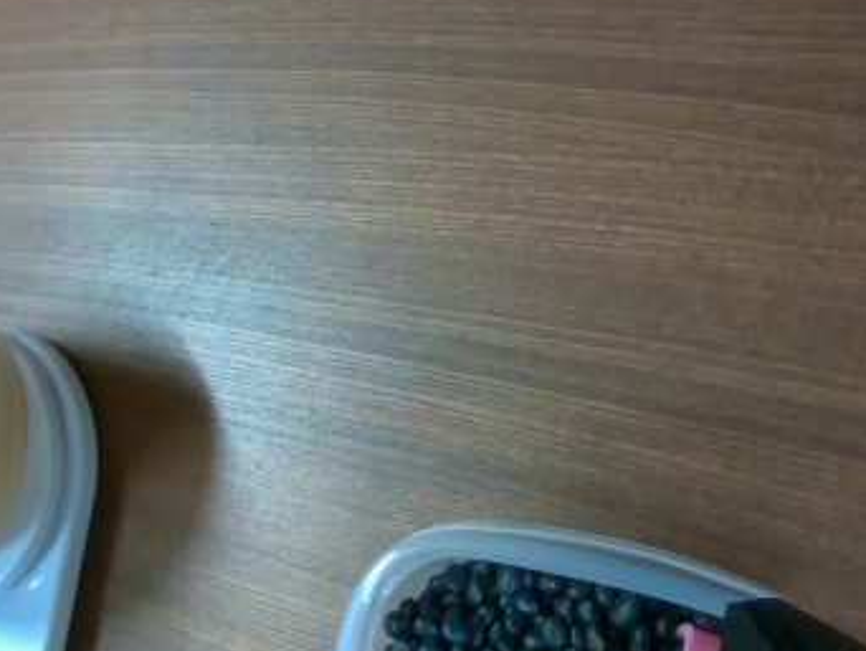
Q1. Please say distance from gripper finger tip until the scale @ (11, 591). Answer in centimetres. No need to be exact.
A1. about 36 cm

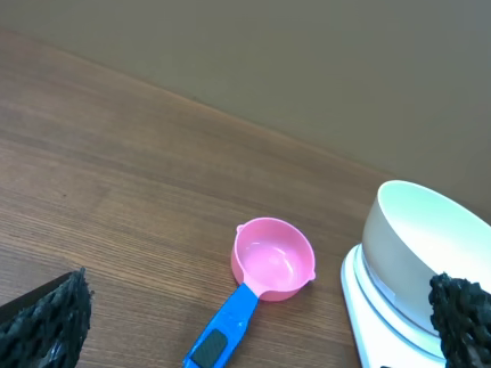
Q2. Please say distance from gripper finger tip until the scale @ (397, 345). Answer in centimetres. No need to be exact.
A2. about 26 cm

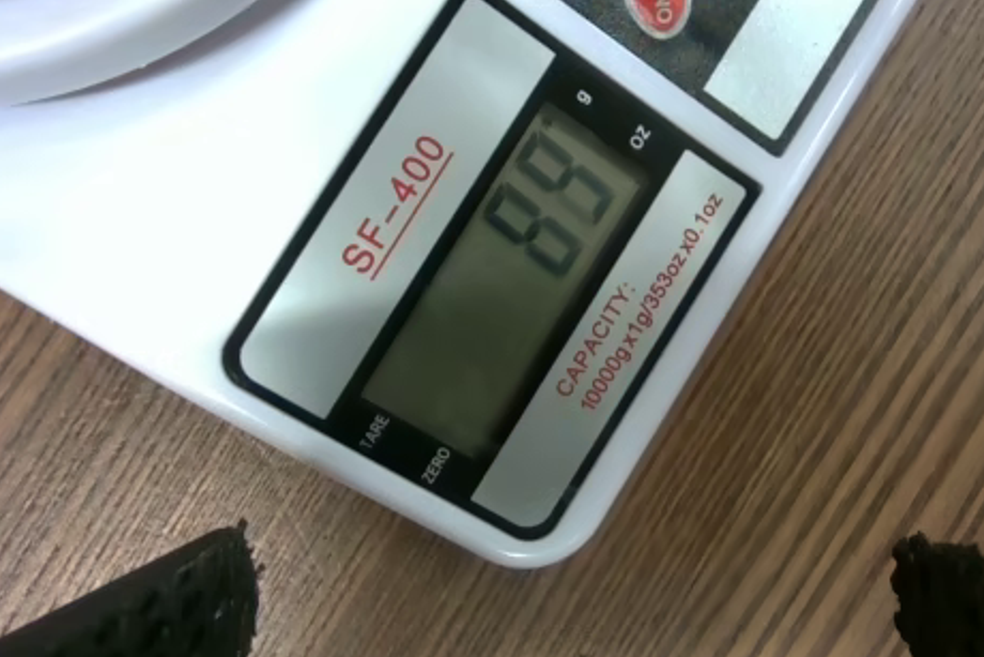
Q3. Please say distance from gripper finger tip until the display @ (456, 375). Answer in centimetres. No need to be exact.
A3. about 3 cm

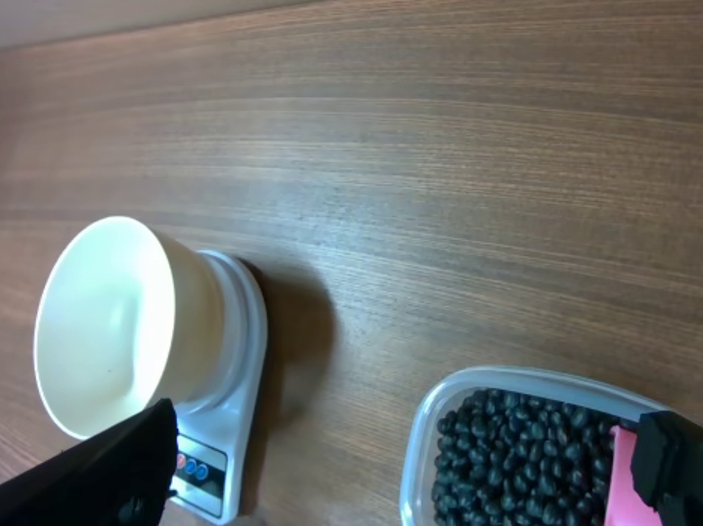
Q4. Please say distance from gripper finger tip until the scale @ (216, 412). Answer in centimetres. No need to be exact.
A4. about 36 cm

